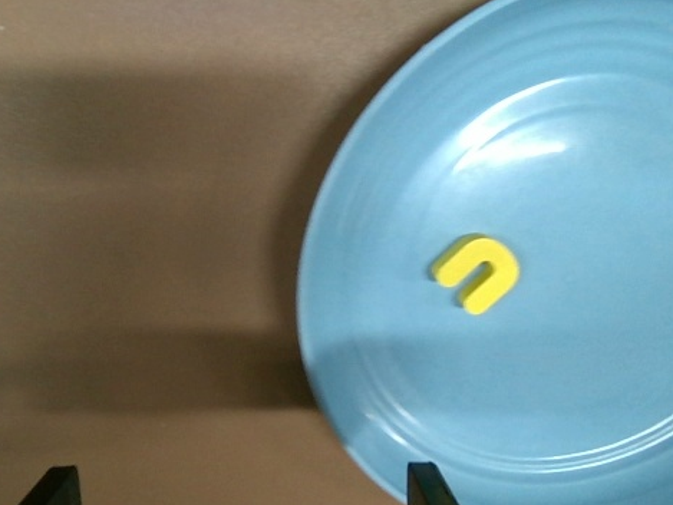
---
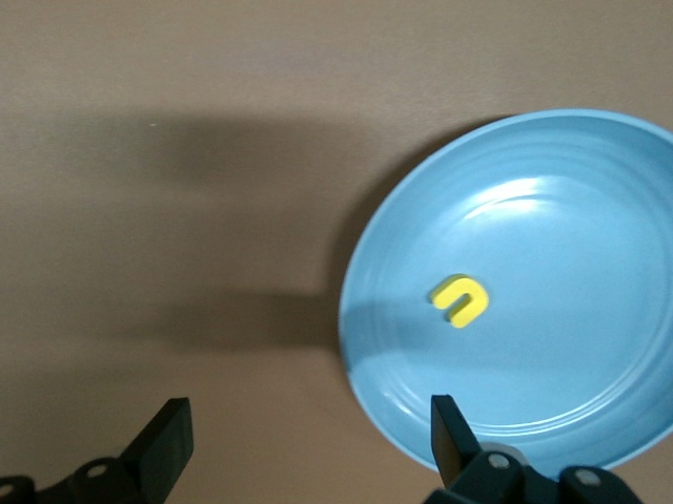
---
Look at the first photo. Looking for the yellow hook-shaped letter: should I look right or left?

right

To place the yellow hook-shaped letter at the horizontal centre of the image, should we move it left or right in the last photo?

left

